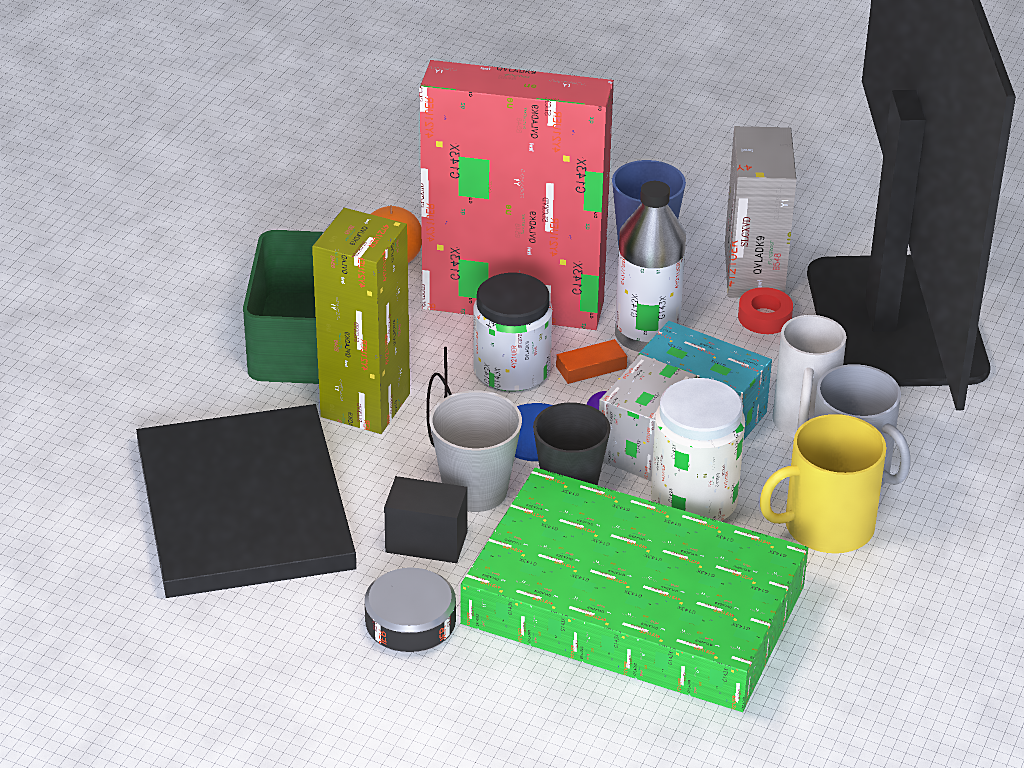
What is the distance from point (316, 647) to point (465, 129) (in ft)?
1.875

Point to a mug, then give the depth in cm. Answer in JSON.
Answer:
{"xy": [804, 367], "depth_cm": 251.0}

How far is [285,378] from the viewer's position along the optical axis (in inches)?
103.35

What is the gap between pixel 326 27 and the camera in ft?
10.395

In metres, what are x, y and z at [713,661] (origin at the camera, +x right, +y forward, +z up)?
(0.180, 2.251, -0.248)

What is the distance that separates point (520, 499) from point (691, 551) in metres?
0.175

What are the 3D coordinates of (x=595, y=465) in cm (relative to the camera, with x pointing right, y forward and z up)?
(8.1, 245.2, -7.9)

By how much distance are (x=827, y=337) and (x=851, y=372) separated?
0.206 ft

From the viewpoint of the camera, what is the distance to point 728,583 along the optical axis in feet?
7.638

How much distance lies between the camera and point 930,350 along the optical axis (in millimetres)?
2666

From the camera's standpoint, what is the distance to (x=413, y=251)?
275.8 centimetres

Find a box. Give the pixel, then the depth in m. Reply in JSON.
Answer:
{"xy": [362, 319], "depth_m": 2.479}

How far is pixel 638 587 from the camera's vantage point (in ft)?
7.620

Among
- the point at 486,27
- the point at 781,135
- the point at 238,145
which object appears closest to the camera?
the point at 781,135

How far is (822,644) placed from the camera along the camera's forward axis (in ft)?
7.689

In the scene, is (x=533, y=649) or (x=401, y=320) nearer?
(x=533, y=649)

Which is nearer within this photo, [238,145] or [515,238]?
[515,238]

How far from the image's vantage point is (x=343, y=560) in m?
2.401

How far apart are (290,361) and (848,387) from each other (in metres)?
0.574
